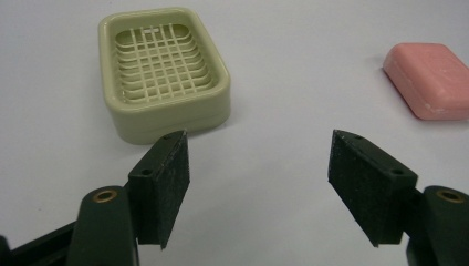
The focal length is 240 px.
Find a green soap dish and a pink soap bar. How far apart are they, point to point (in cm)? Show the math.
Green soap dish: pixel (165, 74), depth: about 18.8 cm
Pink soap bar: pixel (427, 72), depth: about 19.7 cm
Offset across the image: about 21.4 cm
Depth offset = 19.7 - 18.8 = 0.9 cm
Straight-line distance = sqrt(offset across the image^2 + depth offset^2) = sqrt(21.4^2 + 0.9^2) = 21.4 cm
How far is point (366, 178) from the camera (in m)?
0.078
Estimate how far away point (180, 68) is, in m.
0.197
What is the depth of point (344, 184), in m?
0.090
